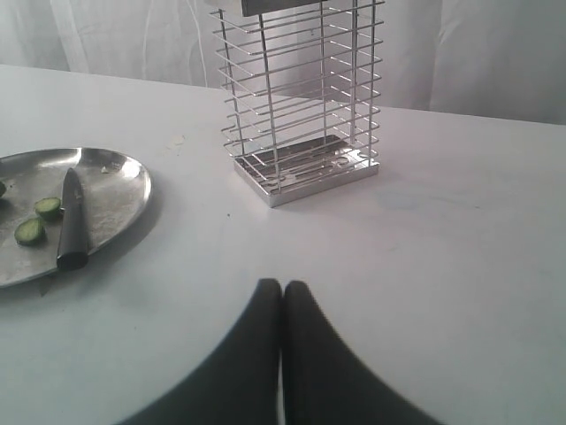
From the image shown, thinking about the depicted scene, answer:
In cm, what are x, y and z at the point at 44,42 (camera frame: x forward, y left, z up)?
(107.0, 57.7, 36.8)

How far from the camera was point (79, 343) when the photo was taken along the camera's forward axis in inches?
12.71

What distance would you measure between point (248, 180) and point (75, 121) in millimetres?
365

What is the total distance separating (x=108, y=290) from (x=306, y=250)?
6.85 inches

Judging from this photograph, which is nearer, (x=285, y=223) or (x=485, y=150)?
(x=285, y=223)

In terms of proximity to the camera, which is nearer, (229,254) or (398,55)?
(229,254)

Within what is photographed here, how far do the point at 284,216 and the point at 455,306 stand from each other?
0.184 m

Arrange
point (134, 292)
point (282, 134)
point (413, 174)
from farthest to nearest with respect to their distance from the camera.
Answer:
1. point (282, 134)
2. point (413, 174)
3. point (134, 292)

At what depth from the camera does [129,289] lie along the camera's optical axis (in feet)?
1.210

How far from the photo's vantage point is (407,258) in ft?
1.259

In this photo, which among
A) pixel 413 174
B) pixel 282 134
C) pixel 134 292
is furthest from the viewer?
pixel 282 134

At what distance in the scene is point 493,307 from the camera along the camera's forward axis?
333 millimetres

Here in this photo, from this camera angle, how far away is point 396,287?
0.355m

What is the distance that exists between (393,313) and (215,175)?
28.3cm

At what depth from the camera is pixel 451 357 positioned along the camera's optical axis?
29.7cm

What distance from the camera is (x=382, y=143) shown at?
58.6 cm

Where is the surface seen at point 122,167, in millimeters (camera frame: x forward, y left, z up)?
(533, 194, 31)

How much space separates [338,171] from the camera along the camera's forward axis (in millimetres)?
512

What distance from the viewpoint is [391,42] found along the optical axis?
718 mm

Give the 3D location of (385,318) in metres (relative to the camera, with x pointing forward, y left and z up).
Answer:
(0.328, -0.077, -0.094)

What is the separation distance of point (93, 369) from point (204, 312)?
0.276 ft

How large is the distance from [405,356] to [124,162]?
1.296 feet

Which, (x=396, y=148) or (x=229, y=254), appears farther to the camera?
(x=396, y=148)
